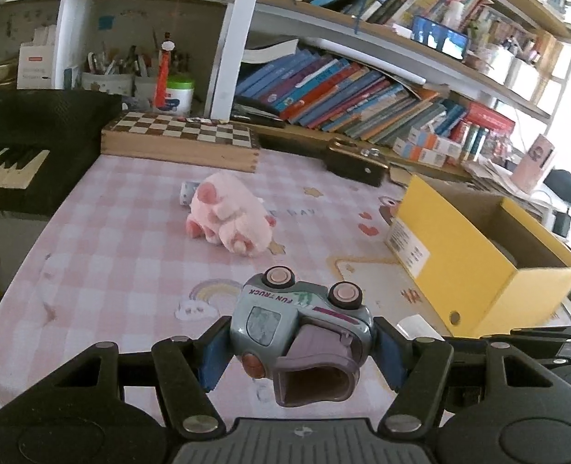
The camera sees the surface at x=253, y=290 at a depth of 137 mm.
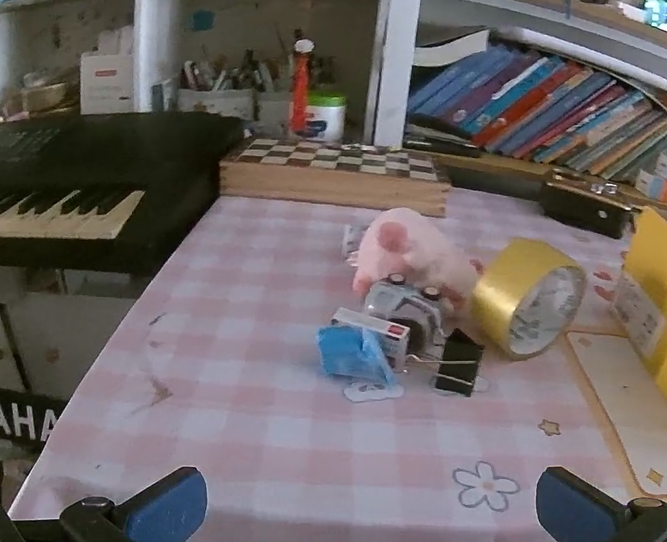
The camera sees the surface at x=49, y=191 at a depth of 614 mm.
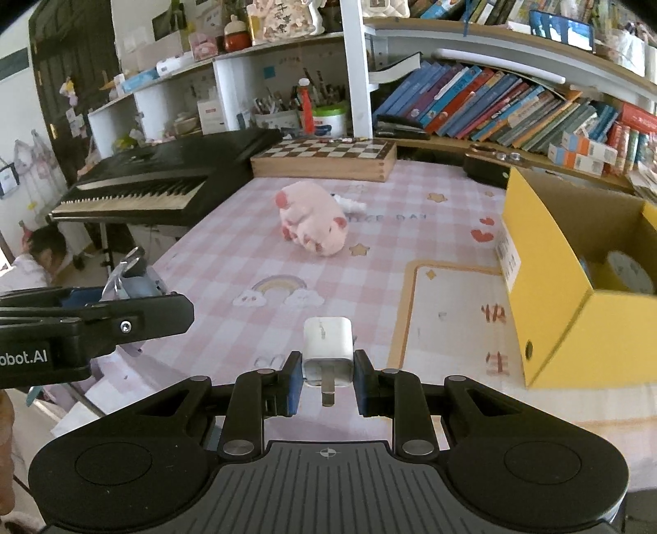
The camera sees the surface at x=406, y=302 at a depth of 316 mm.
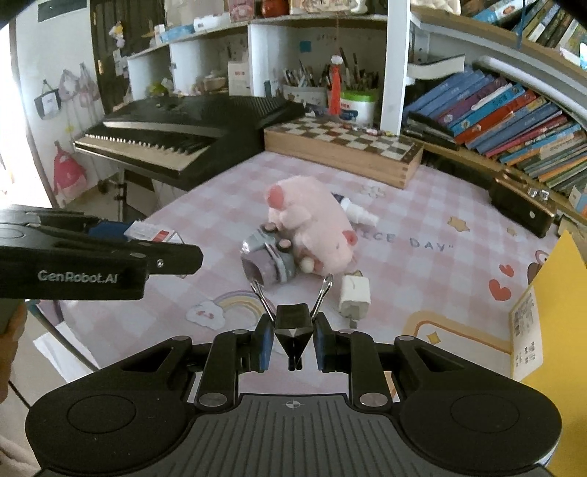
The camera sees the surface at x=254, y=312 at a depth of 246 mm.
